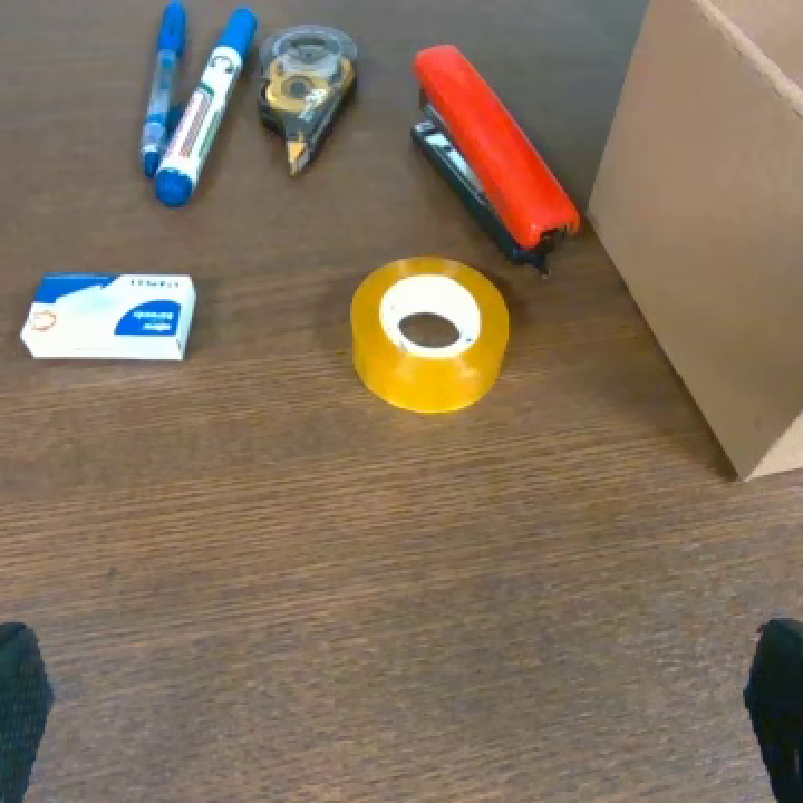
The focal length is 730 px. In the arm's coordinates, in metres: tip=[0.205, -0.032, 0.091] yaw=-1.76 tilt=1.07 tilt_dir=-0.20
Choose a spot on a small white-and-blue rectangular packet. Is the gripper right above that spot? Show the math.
Small white-and-blue rectangular packet: at (110, 315)
Spot straight below the gripper: (388, 778)
Gap right in the image ≈ -0.097 m
Gap up in the image ≈ 0.136 m
Image right, in the arm's axes = (cos(yaw), sin(yaw)) = (cos(-1.76), sin(-1.76)) = (-0.188, -0.982)
Image up, in the arm's axes = (-sin(yaw), cos(yaw)) = (0.982, -0.188)
Move = gap right * image right + gap up * image up = -0.097 * (-0.188, -0.982) + 0.136 * (0.982, -0.188) = (0.152, 0.070) m
New position = tip + move = (0.205, -0.032) + (0.152, 0.070) = (0.357, 0.038) m
Distance to move = sqrt(0.152^2 + 0.070^2) = 0.167 m
Lined up (within 0.02 m)? 0.167 >= 0.02, so no
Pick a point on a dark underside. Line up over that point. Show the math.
Dark underside: at (467, 188)
Spot straight below the gripper: (388, 778)
Gap right in the image ≈ 0.027 m
Gap up in the image ≈ 0.216 m
Image right, in the arm's axes = (cos(yaw), sin(yaw)) = (cos(-1.76), sin(-1.76)) = (-0.188, -0.982)
Image up, in the arm's axes = (-sin(yaw), cos(yaw)) = (0.982, -0.188)
Move = gap right * image right + gap up * image up = 0.027 * (-0.188, -0.982) + 0.216 * (0.982, -0.188) = (0.207, -0.067) m
New position = tip + move = (0.205, -0.032) + (0.207, -0.067) = (0.412, -0.099) m
Distance to move = sqrt(0.207^2 + (-0.067)^2) = 0.218 m
Lined up before the move (within 0.02 m)? 0.218 >= 0.02, so no
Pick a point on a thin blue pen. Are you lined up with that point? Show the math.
Thin blue pen: at (161, 85)
Spot straight below the gripper: (388, 778)
Gap right in the image ≈ -0.111 m
Gap up in the image ≈ 0.281 m
Image right, in the arm's axes = (cos(yaw), sin(yaw)) = (cos(-1.76), sin(-1.76)) = (-0.188, -0.982)
Image up, in the arm's axes = (-sin(yaw), cos(yaw)) = (0.982, -0.188)
Move = gap right * image right + gap up * image up = -0.111 * (-0.188, -0.982) + 0.281 * (0.982, -0.188) = (0.297, 0.056) m
New position = tip + move = (0.205, -0.032) + (0.297, 0.056) = (0.502, 0.024) m
Distance to move = sqrt(0.297^2 + 0.056^2) = 0.302 m
Lined up (within 0.02 m)? 0.302 >= 0.02, so no
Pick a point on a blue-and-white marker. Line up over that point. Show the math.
Blue-and-white marker: at (206, 108)
Spot straight below the gripper: (388, 778)
Gap right in the image ≈ -0.086 m
Gap up in the image ≈ 0.256 m
Image right, in the arm's axes = (cos(yaw), sin(yaw)) = (cos(-1.76), sin(-1.76)) = (-0.188, -0.982)
Image up, in the arm's axes = (-sin(yaw), cos(yaw)) = (0.982, -0.188)
Move = gap right * image right + gap up * image up = -0.086 * (-0.188, -0.982) + 0.256 * (0.982, -0.188) = (0.268, 0.036) m
New position = tip + move = (0.205, -0.032) + (0.268, 0.036) = (0.473, 0.004) m
Distance to move = sqrt(0.268^2 + 0.036^2) = 0.270 m
Lined up before the move (within 0.02 m)? 0.270 >= 0.02, so no
